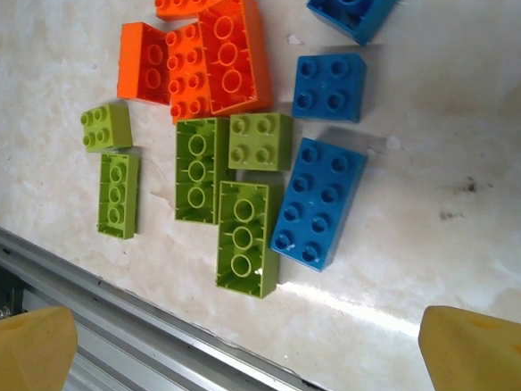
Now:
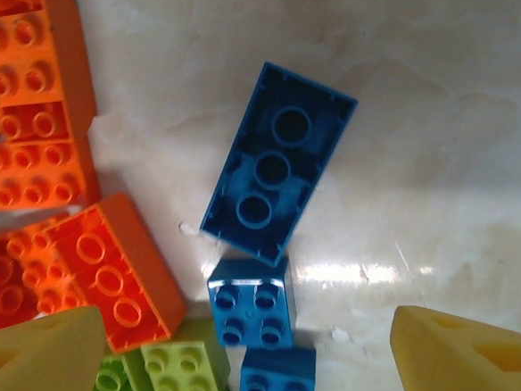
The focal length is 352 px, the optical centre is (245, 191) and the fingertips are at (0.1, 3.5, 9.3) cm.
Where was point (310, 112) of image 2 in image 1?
out of view
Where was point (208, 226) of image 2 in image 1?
[312, 2]
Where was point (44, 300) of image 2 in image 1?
[175, 78]
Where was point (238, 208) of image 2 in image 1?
out of view
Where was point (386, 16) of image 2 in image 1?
out of view
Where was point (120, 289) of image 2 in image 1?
[233, 61]
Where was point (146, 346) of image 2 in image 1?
[236, 113]
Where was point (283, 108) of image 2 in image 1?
out of view
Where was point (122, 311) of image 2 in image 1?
[229, 78]
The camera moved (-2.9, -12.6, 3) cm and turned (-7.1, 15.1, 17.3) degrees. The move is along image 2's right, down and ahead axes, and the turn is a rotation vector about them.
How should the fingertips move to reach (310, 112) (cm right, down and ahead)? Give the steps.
Match in image 1: out of view, so can't triangulate
Estimated depth ~ 11.1 cm
Right of the camera = (x - centre x) * depth / focal length = (310 - 245) * 11.1 / 352 = 2.0 cm
Down from the camera = (y - centre y) * depth / focal length = (112 - 191) * 11.1 / 352 = -2.5 cm
Offset = (right, down, depth) - fingertips = (2.0, -2.5, 11.1) - (0.1, 3.5, 9.3) = (1.9, -6.0, 1.8) cm
Between the fingers? no
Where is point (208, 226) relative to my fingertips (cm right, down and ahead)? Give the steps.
Match in image 1: (312, 2)
Lens distortion: small
Without the rotation = (312, 2) rotated by (7.1, -15.1, -17.3) degrees = (150, -58)
Disparity in y = -58 - 226 = -284 px
Pixels from centre = -58 - 191 = -249 px
Depth = (focal length * move down - pixels from centre * move ahead) / disparity = (352 * (-12.6) - (-249) * 3) / (-284) = (-4435.2 - (-747)) / (-284) = -3688.2 / (-284) = 13.0 cm
Right of the camera = (x - centre x) * depth / focal length = (208 - 245) * 13.0 / 352 = -1.4 cm
Down from the camera = (y - centre y) * depth / focal length = (226 - 191) * 13.0 / 352 = 1.3 cm
Offset = (right, down, depth) - fingertips = (-1.4, 1.3, 13.0) - (0.1, 3.5, 9.3) = (-1.5, -2.2, 3.7) cm
Between the fingers? no
